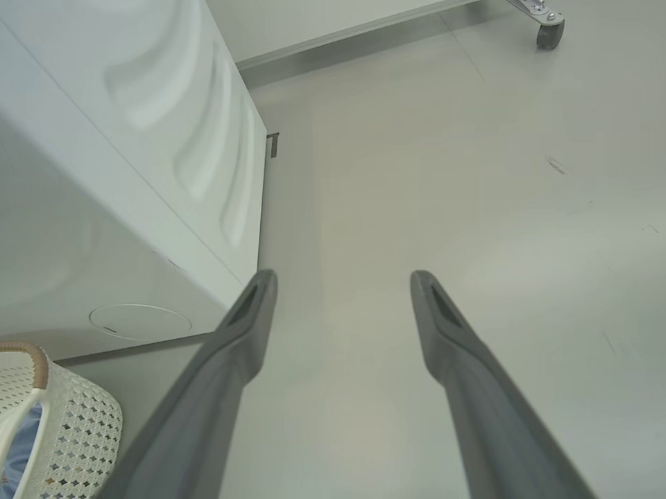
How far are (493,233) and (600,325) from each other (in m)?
0.17

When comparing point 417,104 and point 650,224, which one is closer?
point 650,224

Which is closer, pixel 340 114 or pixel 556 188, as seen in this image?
pixel 556 188

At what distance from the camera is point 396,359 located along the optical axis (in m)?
0.41

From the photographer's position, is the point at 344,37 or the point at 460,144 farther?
the point at 344,37

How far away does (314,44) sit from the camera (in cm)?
91.6

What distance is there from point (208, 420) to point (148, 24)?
1.505ft

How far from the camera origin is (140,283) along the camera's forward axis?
353mm

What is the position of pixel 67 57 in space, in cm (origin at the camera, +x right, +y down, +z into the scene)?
(-19.7, -14.2, 25.3)

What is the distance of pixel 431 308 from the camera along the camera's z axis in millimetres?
98

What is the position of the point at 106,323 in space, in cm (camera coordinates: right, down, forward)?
(-28.7, 9.3, 41.5)

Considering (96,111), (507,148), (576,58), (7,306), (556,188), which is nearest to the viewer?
(96,111)

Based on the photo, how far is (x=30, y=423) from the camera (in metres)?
0.34

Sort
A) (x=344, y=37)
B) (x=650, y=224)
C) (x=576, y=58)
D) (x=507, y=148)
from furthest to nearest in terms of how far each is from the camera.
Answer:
(x=344, y=37) → (x=576, y=58) → (x=507, y=148) → (x=650, y=224)

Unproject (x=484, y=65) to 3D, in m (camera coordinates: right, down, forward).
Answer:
(0.329, -0.402, 0.775)

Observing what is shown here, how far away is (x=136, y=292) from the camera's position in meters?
0.36

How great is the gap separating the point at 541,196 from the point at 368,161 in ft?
0.99

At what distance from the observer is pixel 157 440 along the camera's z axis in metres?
0.06

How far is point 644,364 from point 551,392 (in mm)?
100

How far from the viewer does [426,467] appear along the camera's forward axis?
0.33 m

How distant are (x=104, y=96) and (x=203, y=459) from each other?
324 millimetres

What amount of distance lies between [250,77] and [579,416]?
3.609ft

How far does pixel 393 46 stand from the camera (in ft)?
3.12
